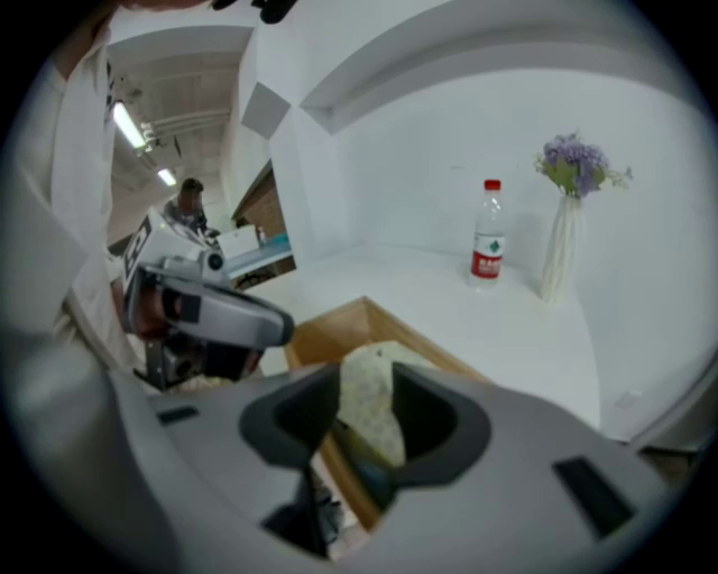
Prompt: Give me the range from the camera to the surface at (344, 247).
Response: I'd estimate 913 millimeters.

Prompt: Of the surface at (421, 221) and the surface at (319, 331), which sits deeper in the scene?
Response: The surface at (421, 221) sits farther back.

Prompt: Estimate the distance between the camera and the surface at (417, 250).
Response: Maybe 617 millimeters.

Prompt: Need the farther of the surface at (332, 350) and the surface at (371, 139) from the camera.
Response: I think the surface at (371, 139).

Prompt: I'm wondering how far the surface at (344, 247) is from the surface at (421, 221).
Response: My estimate is 457 millimeters.

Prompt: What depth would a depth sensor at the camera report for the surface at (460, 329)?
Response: I'd say 253 millimeters.

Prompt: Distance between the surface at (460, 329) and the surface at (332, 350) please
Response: Straight line: 207 millimeters.

